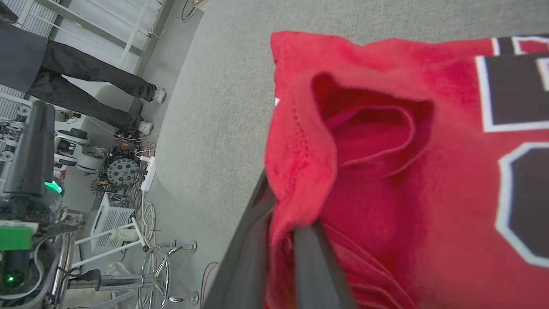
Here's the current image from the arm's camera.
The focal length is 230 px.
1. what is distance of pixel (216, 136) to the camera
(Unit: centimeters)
Close to 32.5 cm.
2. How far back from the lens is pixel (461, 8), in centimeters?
Its depth is about 14.0 cm.
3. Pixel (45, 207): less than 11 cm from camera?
No.
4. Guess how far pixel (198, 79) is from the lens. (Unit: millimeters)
420 mm from the camera.
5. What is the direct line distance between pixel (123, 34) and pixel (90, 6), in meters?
About 0.362 m.
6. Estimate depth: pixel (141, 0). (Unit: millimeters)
Maybe 2243 mm.
